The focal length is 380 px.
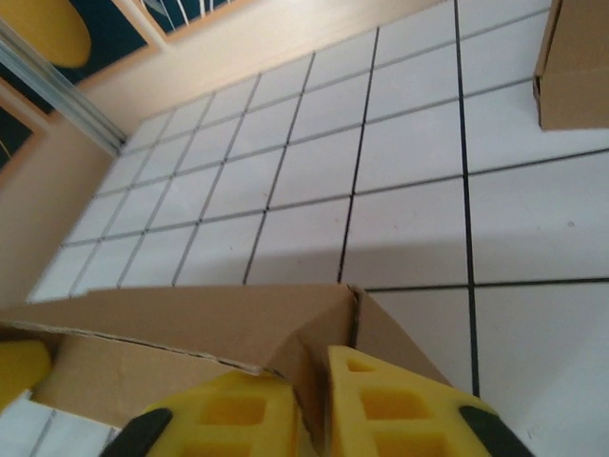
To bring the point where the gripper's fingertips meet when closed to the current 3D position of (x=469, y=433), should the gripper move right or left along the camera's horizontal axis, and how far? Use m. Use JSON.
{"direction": "right", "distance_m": 0.023}

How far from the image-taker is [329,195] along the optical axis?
0.368 m

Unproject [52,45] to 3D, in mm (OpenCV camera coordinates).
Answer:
(-436, -325, 646)

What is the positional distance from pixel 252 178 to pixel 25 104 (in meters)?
0.520

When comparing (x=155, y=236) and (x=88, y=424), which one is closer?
(x=88, y=424)

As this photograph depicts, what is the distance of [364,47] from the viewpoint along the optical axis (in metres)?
0.499

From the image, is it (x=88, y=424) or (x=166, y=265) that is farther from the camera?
(x=166, y=265)

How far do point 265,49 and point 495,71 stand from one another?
0.351 m

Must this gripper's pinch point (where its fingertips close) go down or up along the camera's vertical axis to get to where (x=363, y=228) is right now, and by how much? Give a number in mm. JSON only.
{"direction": "up", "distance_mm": 37}

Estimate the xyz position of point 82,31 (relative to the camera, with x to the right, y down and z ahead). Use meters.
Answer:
(-0.366, -0.331, 0.614)

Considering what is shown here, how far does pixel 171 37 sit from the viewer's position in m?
0.591

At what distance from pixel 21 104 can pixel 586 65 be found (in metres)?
0.816

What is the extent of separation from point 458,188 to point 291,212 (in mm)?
159

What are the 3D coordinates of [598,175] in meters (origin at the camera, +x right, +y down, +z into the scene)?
(0.200, -0.039, 0.253)

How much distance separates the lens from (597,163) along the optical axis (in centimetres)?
25.8

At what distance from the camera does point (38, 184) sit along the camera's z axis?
0.669 m

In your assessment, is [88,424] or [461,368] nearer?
[461,368]

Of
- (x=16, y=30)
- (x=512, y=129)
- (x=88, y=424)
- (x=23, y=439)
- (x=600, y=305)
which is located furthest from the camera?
(x=16, y=30)

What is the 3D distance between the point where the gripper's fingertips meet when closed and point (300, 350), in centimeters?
1.1

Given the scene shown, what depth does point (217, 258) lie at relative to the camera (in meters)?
0.396

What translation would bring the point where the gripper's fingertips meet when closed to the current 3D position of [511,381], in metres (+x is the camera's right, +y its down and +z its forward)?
(0.115, 0.050, 0.117)

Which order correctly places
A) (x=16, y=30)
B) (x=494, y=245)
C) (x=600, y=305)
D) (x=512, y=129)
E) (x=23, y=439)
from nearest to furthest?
(x=600, y=305) → (x=494, y=245) → (x=512, y=129) → (x=23, y=439) → (x=16, y=30)

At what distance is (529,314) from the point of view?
0.739 ft

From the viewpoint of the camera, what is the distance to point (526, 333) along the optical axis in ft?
0.722

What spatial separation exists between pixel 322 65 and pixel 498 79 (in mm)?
254

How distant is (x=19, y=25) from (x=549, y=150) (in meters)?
0.801

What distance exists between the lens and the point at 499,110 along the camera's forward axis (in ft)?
1.072
